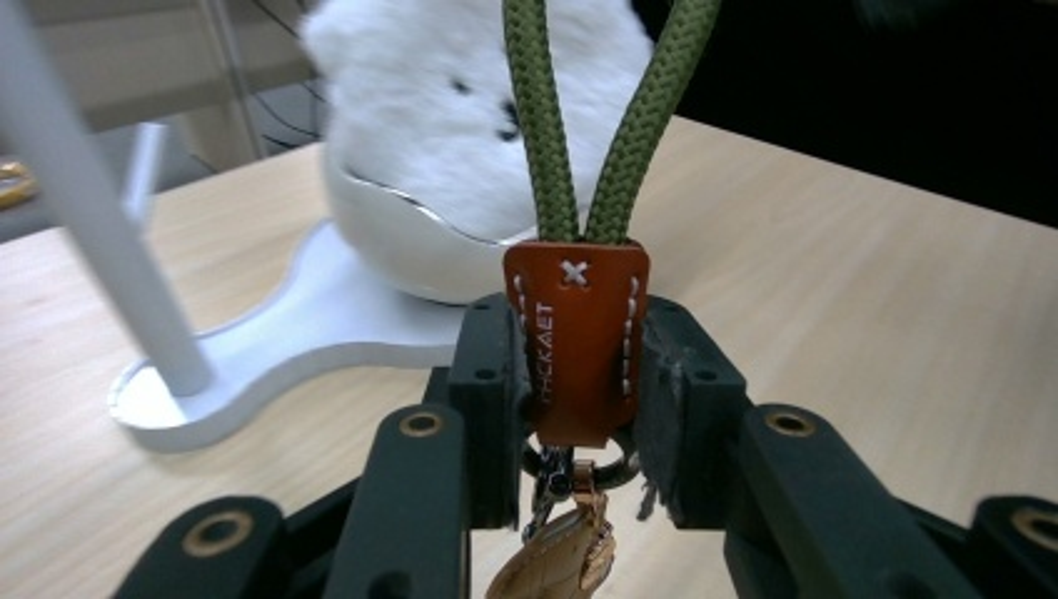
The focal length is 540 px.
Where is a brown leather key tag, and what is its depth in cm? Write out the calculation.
Pixel: (575, 280)
Opposite edges: (576, 245), (576, 445)
Span in pixels = 445 - 245 = 200 px
Physical span ≈ 3.5 cm
Depth = focal length × physical span / span in pixels = 540 × 3.5 / 200 = 9.4 cm
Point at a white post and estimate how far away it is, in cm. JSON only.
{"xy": [41, 123], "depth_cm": 15.9}
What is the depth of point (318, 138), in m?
1.672
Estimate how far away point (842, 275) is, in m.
0.327
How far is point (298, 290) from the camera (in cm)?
28.6
